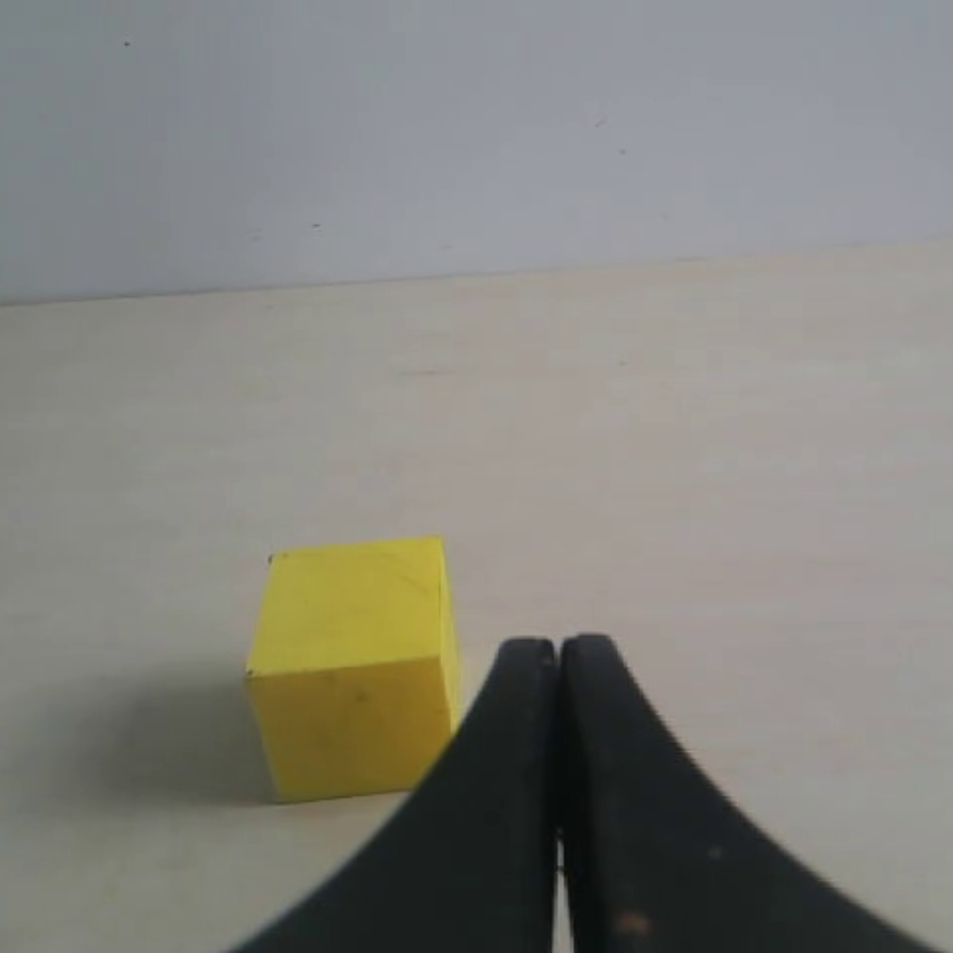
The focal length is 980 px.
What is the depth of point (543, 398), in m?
0.517
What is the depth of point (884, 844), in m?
0.287
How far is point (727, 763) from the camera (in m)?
0.312
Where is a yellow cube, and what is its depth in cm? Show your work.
Position in the image: (354, 666)
Edges: (339, 544), (366, 792)
Size in the image = √((366 - 339)² + (792 - 544)²) = 249 px
Actual size ≈ 7.9 cm
Distance = focal length × actual size / size in the image = 980 × 7.9 / 249 = 31.1 cm
